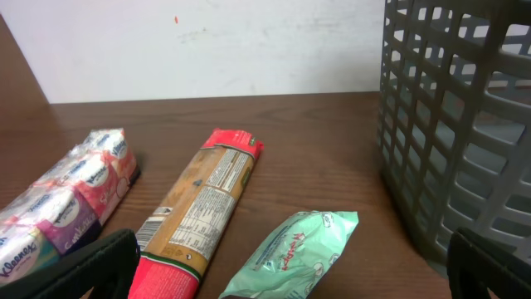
Scanning the image column by column from right to left, which do you reach first, the mint-green packet located at (297, 252) or the long red-ended pasta packet located at (181, 231)?
A) the mint-green packet B) the long red-ended pasta packet
=> A
Looking at a see-through print of this image from behind, is the mint-green packet located at (297, 252) to the left or right of the long red-ended pasta packet located at (181, 231)?
A) left B) right
=> A
